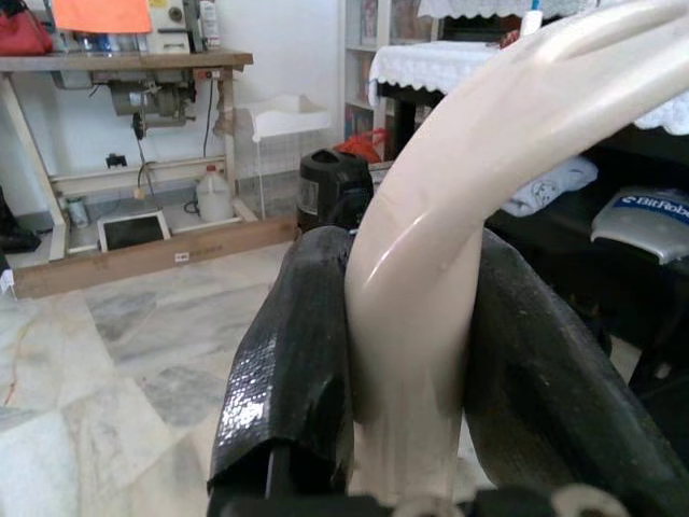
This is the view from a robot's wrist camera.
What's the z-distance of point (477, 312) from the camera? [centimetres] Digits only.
6.7
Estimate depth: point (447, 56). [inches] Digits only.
47.6
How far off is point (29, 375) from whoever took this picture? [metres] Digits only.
1.147
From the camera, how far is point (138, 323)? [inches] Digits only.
52.7
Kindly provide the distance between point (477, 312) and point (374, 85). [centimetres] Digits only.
155.2
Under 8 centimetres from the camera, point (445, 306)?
yes
